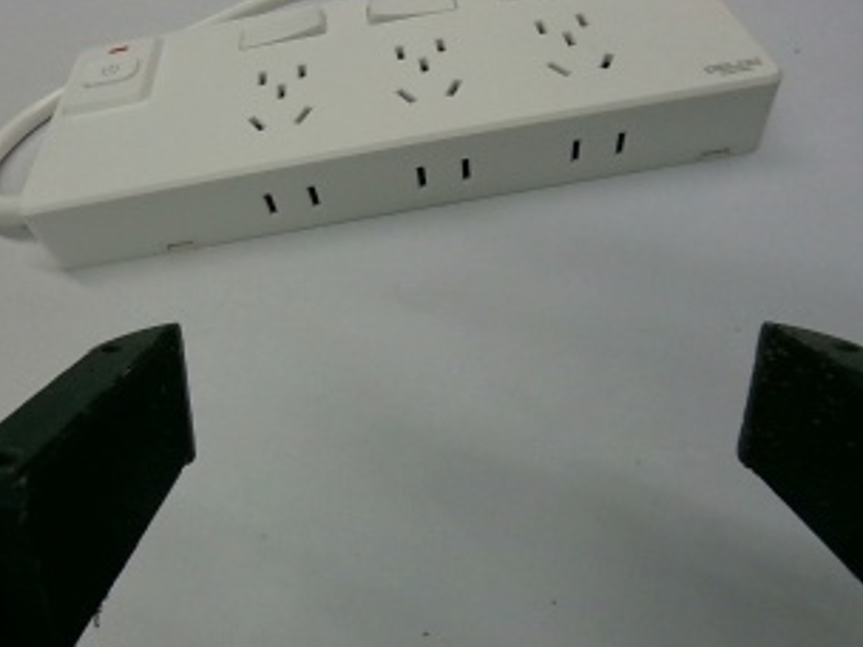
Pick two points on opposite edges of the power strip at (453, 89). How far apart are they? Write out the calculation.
Physical size ≈ 21.0 cm
Opposite edges: (34, 162), (751, 38)
Apparent size = √((751 − 34)² + (162 − 38)²) = 728 px
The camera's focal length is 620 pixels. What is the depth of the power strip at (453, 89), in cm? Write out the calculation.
Distance from the camera = focal length × physical size ÷ apparent size = 620 × 21.0 ÷ 728 = 17.9 cm
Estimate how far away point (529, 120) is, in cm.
16.5
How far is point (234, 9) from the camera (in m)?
0.263
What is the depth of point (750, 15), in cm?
22.1
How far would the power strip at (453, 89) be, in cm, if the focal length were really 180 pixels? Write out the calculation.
Distance from the camera = focal length × physical size ÷ apparent size = 180 × 21.0 ÷ 728 = 5.2 cm
